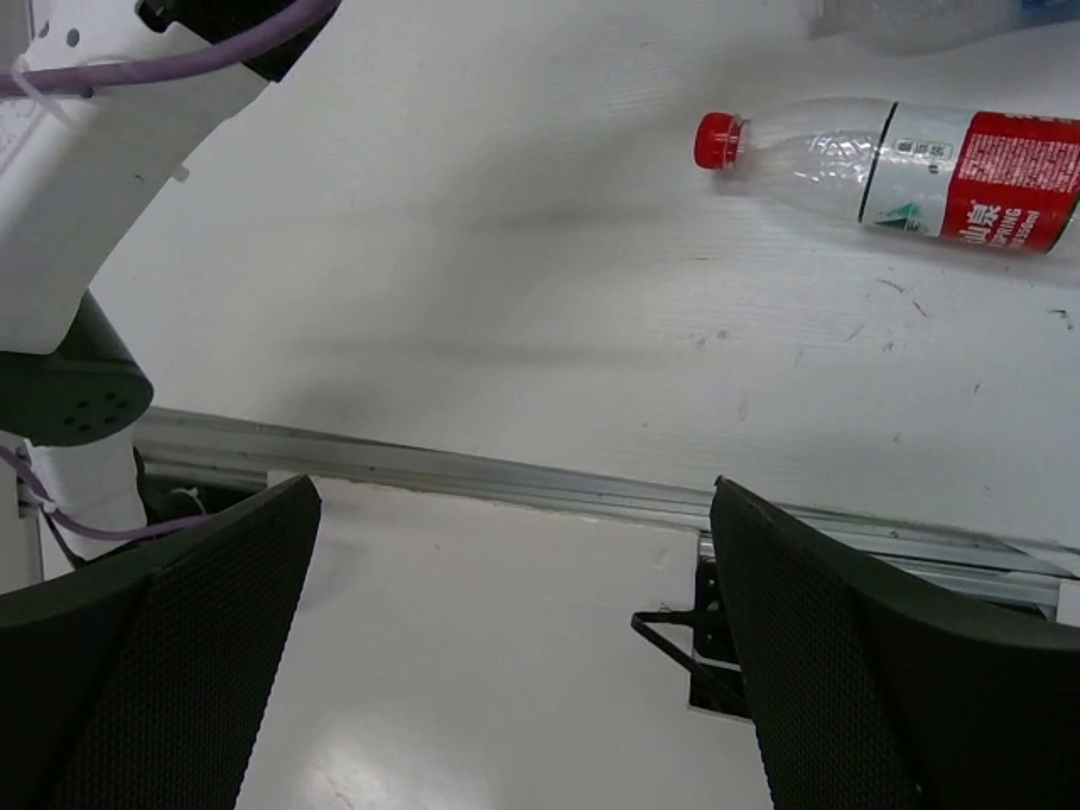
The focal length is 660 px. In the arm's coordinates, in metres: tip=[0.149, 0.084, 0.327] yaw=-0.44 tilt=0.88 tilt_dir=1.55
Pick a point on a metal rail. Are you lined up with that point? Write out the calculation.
Metal rail: at (507, 473)
Where the gripper would land if lowered straight down: (744, 395)
Offset right in the picture ≈ -0.178 m
Offset up in the picture ≈ -0.070 m
Picture right, in the arm's axes = (cos(yaw), sin(yaw)) = (cos(-0.44), sin(-0.44)) = (0.905, -0.426)
Picture up, in the arm's axes = (-sin(yaw), cos(yaw)) = (0.426, 0.905)
Move = offset right × picture right + offset up × picture up = -0.178 × (0.905, -0.426) + (-0.070) × (0.426, 0.905) = (-0.191, 0.012) m
Target = tip + move = (0.149, 0.084) + (-0.191, 0.012) = (-0.042, 0.096) m
Distance to move = √((-0.191)² + 0.012²) = 0.191 m
Lined up (within 0.02 m)? 0.191 ≥ 0.02, so no
